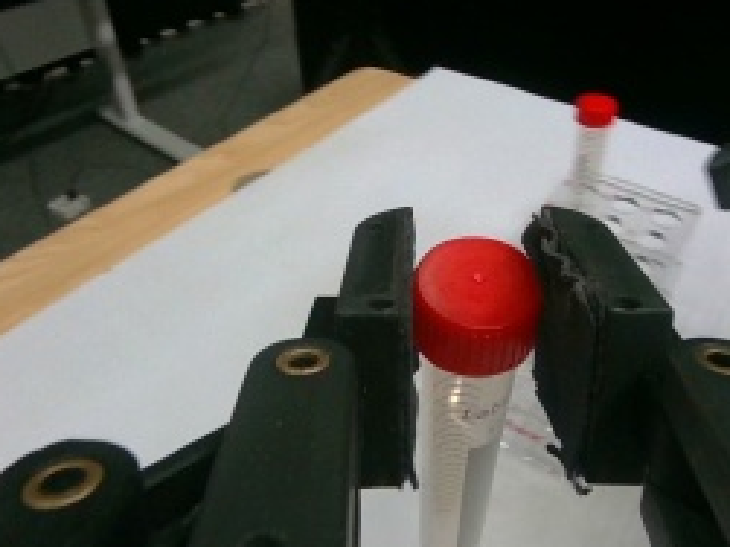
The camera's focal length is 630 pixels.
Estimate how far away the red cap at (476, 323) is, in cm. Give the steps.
Physical size ≈ 2.0 cm
Edge pixels: (476, 237), (476, 373)
Apparent size = 373 − 237 = 136 px
Depth = focal length × physical size / apparent size = 630 × 2.0 / 136 = 9.3 cm
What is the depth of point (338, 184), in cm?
50.5
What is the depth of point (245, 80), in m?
2.072
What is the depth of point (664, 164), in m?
0.525
